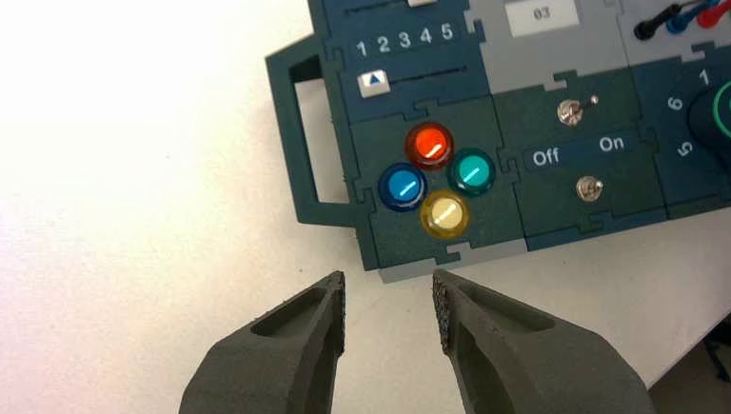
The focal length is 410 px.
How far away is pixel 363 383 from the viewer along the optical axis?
1.171 feet

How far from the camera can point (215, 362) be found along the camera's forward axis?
7.6 centimetres

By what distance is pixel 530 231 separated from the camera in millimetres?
280

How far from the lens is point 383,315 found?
361 mm

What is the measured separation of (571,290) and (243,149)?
319 millimetres

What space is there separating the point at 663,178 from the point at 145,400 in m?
0.447

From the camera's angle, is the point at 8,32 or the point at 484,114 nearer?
the point at 484,114

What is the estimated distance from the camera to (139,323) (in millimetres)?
359

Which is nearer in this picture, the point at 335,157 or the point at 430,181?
the point at 430,181

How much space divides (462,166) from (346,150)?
7.8 cm

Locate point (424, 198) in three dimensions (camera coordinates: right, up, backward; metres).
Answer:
(0.040, 0.006, -0.279)

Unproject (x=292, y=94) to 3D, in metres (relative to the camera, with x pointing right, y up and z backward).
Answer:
(-0.050, 0.078, -0.285)

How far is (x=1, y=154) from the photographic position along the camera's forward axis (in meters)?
0.369

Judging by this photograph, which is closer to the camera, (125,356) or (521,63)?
(521,63)

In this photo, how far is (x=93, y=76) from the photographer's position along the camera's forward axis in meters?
0.375

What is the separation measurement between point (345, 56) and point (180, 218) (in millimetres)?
206

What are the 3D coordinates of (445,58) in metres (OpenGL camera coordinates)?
(0.056, 0.103, -0.289)

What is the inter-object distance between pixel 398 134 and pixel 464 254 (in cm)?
9.3

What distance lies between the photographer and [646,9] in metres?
0.294

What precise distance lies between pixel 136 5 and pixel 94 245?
8.83 inches

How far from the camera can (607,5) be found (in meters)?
0.294
